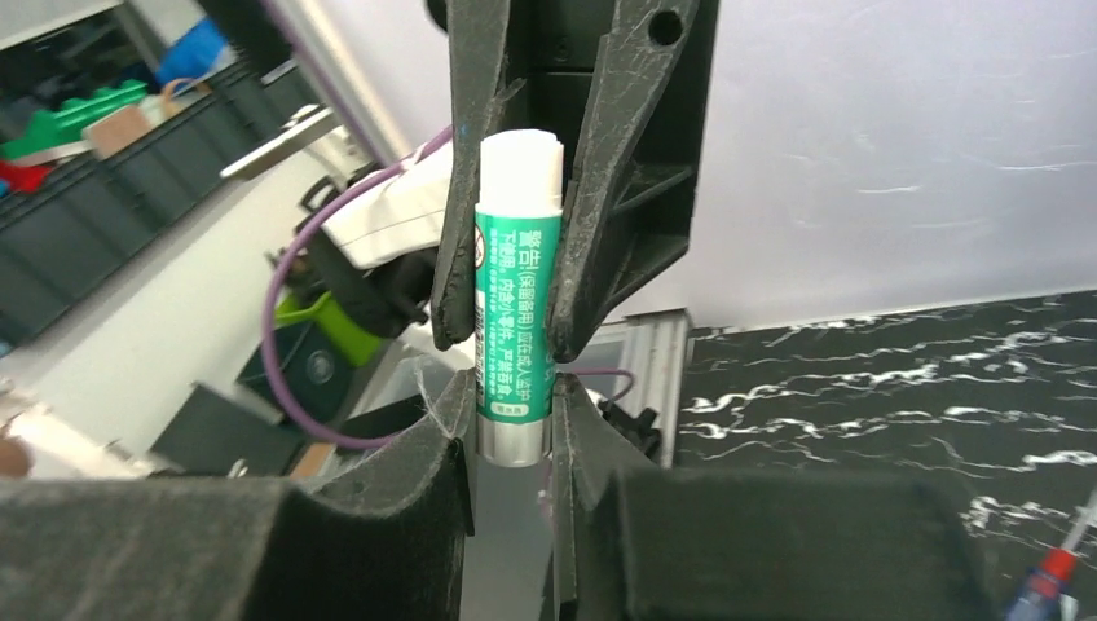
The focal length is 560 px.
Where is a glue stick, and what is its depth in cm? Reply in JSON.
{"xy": [519, 212], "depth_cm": 11.2}
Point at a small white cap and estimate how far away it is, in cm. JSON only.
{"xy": [519, 152], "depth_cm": 10.9}
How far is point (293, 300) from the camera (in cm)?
255.5
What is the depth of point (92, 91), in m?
2.110
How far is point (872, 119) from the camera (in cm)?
56.9
